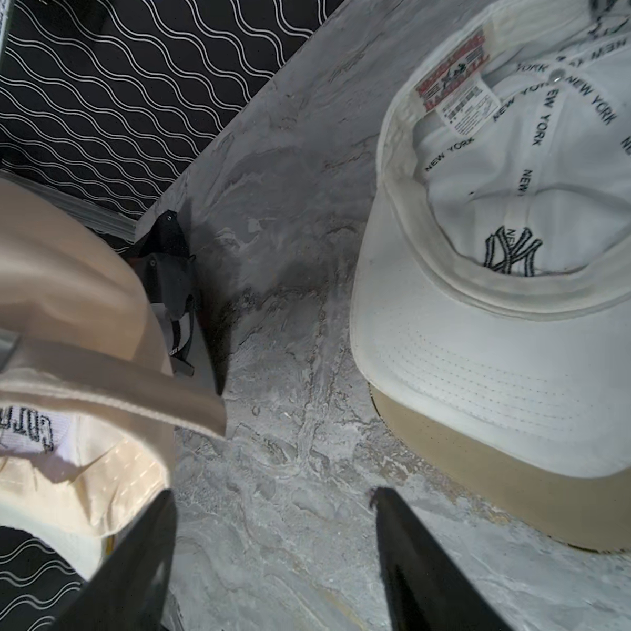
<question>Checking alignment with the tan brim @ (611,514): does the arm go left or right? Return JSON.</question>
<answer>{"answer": "right"}</answer>
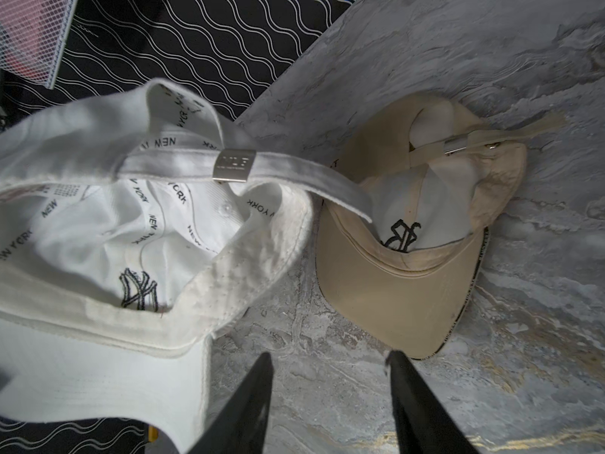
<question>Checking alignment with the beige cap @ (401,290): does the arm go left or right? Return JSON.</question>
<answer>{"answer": "right"}</answer>
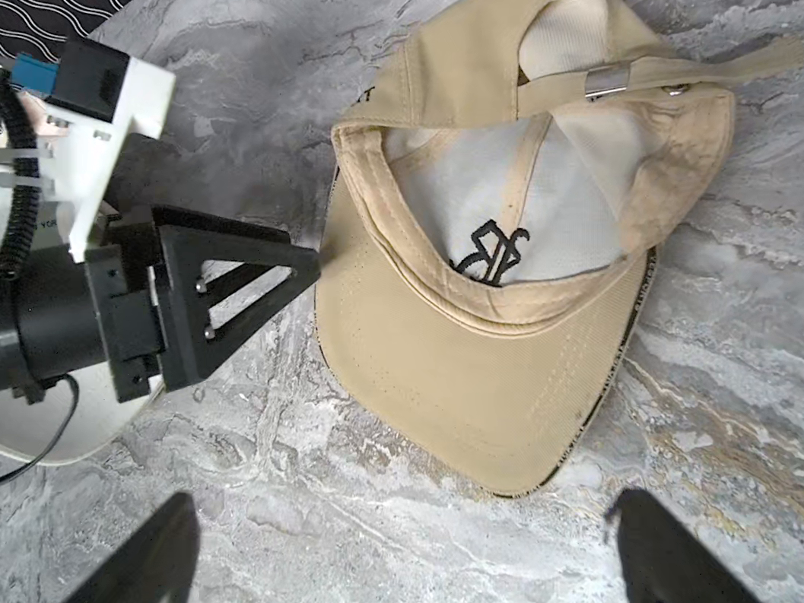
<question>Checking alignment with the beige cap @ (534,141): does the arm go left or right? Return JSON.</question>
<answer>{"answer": "right"}</answer>
